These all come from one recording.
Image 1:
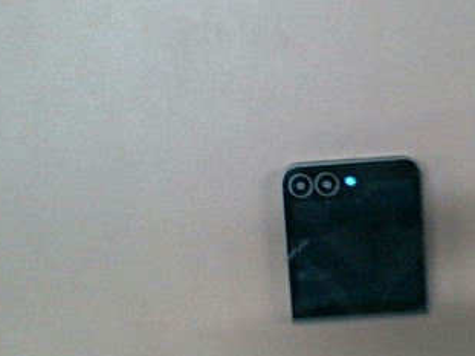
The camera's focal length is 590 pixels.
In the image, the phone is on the right.
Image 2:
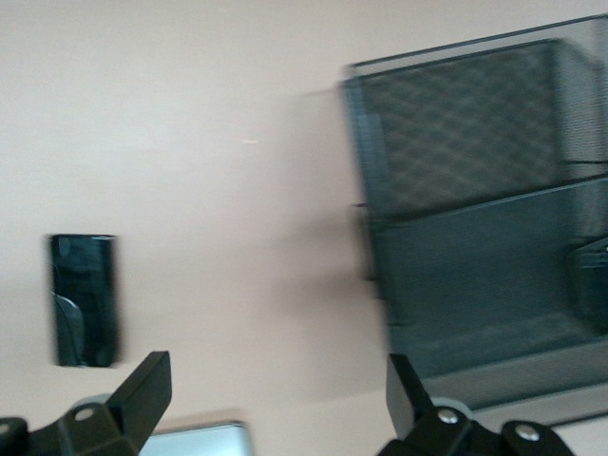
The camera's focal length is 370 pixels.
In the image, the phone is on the left.
